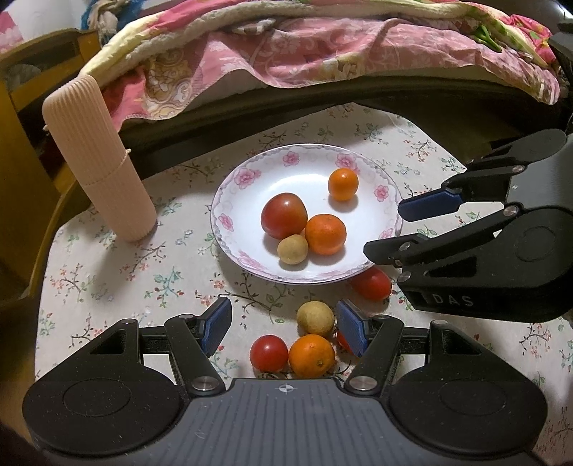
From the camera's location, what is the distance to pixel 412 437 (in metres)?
0.04

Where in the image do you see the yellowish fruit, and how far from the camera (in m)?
[315,317], 0.185 m

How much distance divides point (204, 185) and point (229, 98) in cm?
11.8

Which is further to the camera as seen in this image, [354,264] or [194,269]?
[194,269]

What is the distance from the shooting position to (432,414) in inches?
1.67

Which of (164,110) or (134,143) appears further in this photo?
(134,143)

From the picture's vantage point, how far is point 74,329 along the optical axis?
0.20 meters

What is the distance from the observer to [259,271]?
7.92 inches

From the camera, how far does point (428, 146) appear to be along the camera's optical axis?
0.33 meters

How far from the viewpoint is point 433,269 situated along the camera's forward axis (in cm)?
9.9

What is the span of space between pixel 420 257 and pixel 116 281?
273mm

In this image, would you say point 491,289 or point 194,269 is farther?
point 194,269

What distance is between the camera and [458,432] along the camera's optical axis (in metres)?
0.04

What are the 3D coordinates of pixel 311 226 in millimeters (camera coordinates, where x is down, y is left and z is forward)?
(-12, -21, 222)

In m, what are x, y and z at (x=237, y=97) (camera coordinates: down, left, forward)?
(-0.186, 0.061, 0.307)

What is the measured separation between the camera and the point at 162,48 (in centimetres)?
22.8

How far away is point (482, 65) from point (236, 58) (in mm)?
495

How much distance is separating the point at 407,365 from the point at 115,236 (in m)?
0.33
